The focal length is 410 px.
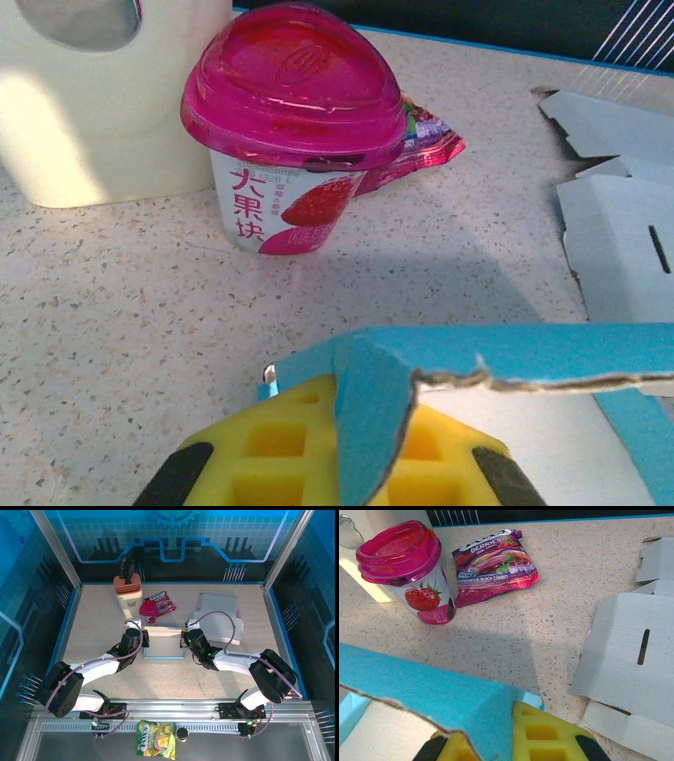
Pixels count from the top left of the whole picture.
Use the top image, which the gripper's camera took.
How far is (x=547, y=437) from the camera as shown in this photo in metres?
0.192

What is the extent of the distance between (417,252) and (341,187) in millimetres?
98

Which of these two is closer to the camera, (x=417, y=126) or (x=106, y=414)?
(x=106, y=414)

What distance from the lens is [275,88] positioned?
0.517 feet

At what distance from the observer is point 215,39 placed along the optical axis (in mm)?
168

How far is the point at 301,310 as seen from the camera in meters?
0.231

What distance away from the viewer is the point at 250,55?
16.3 cm

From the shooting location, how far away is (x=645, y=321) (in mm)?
258

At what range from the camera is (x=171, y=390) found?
0.630 ft

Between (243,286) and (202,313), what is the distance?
0.088ft

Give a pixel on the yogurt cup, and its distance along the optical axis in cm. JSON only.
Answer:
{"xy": [283, 125], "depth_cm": 15.7}

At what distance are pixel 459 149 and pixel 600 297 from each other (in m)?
0.144

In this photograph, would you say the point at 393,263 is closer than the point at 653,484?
No

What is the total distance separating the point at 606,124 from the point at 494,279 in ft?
0.798

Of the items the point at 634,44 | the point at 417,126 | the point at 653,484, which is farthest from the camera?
the point at 634,44

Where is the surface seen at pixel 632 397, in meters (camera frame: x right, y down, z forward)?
(0.144, 0.071, 0.197)

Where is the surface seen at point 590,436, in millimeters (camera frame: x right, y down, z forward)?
(120, 87, 192)

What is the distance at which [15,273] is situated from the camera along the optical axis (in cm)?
20.7
